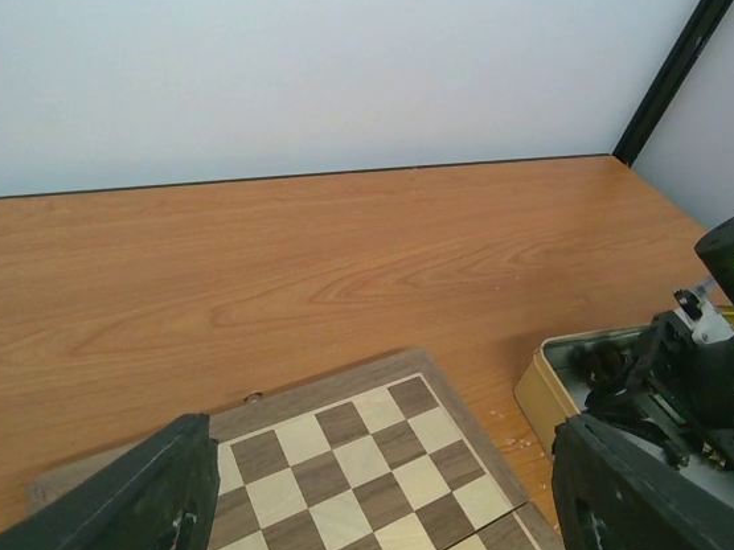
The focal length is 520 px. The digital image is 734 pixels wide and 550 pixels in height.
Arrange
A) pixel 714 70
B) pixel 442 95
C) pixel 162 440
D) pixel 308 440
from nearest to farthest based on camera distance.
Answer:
pixel 162 440
pixel 308 440
pixel 442 95
pixel 714 70

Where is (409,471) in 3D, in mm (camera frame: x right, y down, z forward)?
(29, 134, 355)

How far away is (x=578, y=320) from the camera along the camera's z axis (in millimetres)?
533

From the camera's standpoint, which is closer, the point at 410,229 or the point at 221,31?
the point at 221,31

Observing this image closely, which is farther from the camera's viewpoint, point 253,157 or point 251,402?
point 253,157

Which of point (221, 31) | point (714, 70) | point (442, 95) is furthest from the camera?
point (714, 70)

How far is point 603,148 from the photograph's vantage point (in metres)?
0.875

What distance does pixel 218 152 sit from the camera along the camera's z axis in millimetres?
593

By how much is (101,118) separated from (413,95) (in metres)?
0.355

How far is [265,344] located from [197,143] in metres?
0.265

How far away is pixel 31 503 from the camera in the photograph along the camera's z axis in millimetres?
301

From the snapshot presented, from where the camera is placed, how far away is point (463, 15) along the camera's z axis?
58.8cm

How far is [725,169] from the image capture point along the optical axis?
74.9 centimetres

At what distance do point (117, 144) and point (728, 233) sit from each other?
54.5cm

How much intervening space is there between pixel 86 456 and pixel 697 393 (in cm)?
40.9

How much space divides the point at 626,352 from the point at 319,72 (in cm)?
43.4

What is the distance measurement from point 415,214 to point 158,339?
323mm

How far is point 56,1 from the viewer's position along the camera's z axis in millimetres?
433

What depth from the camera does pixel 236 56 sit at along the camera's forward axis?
1.714 feet

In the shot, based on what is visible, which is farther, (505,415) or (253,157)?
(253,157)

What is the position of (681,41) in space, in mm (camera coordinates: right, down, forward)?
(475, -352, 751)

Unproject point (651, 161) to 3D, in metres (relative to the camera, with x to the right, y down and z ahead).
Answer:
(0.484, -0.192, 0.858)

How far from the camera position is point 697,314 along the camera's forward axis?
15.53 inches
